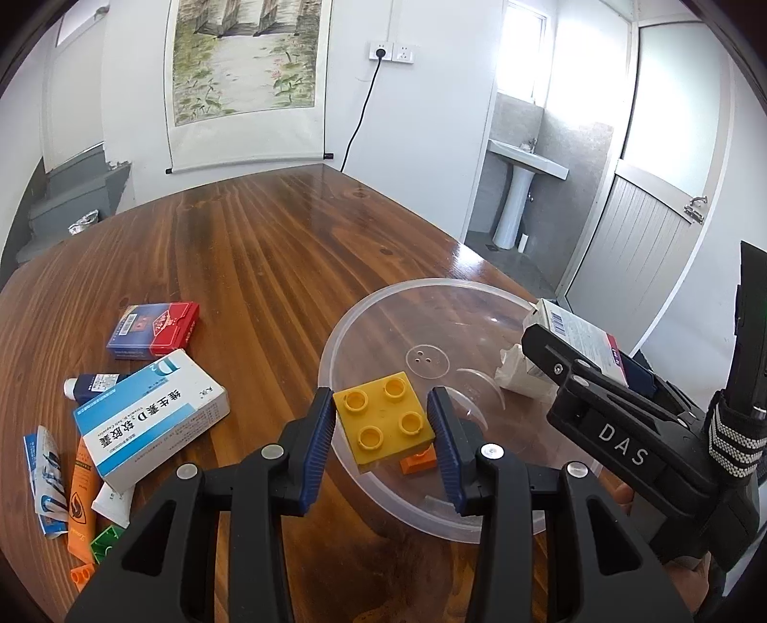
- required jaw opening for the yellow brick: 3.0 cm.
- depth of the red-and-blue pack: 20.5 cm.
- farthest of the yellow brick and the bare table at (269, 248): The bare table.
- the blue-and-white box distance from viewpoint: 13.9 cm.
